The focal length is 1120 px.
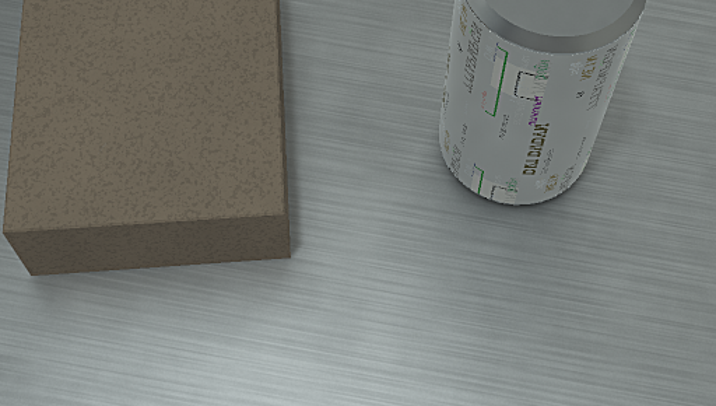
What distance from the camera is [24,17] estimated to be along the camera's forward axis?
1.525 feet

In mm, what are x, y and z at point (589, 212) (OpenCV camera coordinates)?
(98, 4, 472)

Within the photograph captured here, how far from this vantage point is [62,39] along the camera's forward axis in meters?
0.46

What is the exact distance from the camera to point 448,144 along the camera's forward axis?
18.30 inches

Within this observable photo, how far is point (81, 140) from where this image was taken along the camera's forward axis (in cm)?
43.9

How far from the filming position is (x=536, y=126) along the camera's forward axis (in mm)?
411

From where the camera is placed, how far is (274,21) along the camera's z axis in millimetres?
464

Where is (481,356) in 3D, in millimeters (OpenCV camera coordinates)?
(49, 61, 445)

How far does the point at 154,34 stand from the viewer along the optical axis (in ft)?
1.51

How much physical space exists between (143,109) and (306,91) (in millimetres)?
83

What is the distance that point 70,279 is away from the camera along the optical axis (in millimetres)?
460

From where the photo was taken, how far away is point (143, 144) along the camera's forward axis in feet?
1.44

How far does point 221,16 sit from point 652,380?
228 millimetres

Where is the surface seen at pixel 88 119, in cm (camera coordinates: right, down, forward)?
(-10.4, -3.2, 44.4)

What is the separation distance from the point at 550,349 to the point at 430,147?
0.335 feet
